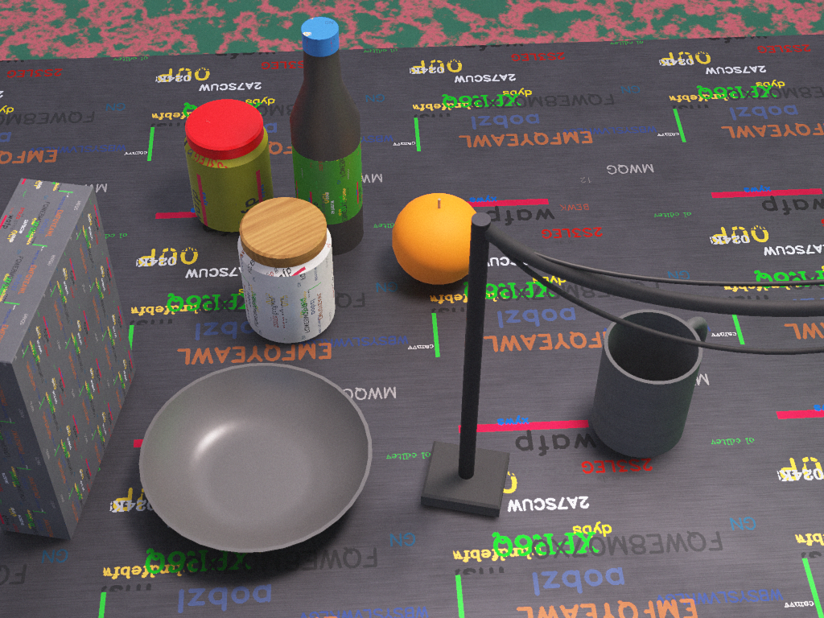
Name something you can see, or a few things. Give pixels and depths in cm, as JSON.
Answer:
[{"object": "box", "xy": [56, 356], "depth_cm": 96.1}]

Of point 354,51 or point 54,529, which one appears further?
point 354,51

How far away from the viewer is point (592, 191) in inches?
51.21

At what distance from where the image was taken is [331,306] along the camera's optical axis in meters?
1.171

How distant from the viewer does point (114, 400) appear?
1.103 metres

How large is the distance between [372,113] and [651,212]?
302 millimetres

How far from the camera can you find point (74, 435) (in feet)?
3.339

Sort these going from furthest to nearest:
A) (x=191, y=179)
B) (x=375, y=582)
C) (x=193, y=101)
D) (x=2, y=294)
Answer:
(x=193, y=101), (x=191, y=179), (x=375, y=582), (x=2, y=294)

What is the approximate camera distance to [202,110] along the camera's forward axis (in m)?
1.216

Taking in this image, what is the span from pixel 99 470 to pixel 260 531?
146mm

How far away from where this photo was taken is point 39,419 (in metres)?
0.942

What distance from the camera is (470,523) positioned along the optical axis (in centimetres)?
105.1

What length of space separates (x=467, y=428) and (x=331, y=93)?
308 millimetres

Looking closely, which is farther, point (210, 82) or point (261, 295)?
point (210, 82)

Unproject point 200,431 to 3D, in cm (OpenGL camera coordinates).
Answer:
(-17.0, -9.9, -109.5)

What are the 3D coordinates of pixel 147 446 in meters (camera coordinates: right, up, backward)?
(-0.205, -0.107, -1.057)

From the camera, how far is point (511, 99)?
1.392 meters

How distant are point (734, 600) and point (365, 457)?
296 mm
